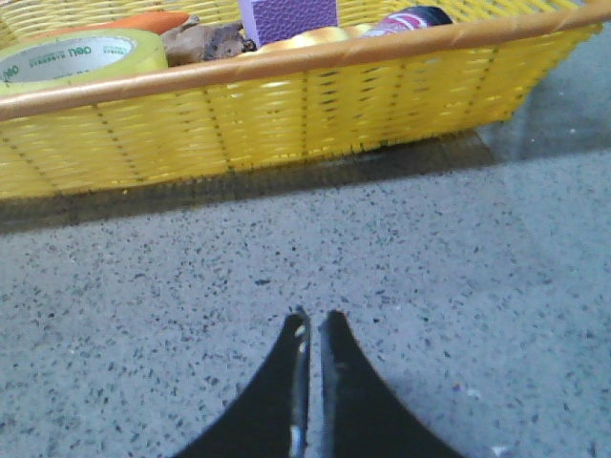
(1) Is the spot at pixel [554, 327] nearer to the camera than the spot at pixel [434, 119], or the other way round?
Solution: the spot at pixel [554, 327]
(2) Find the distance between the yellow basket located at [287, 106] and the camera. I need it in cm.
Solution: around 20.9 cm
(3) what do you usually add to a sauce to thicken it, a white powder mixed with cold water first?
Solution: cornstarch
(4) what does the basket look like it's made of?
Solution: It looks like woven plastic.
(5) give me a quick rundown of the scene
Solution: A yellow woven basket holding assorted items, including a roll of tape and a purple block, sits on a speckled gray surface. The surface in front of it is clear. Dark gripper tips poke in at the bottom of the view.
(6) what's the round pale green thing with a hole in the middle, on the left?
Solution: a roll of tape
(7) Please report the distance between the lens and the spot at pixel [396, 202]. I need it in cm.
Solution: around 22.8 cm
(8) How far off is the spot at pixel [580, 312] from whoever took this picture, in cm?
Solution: around 16.6 cm
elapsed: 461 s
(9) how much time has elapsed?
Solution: 461 seconds have elapsed.
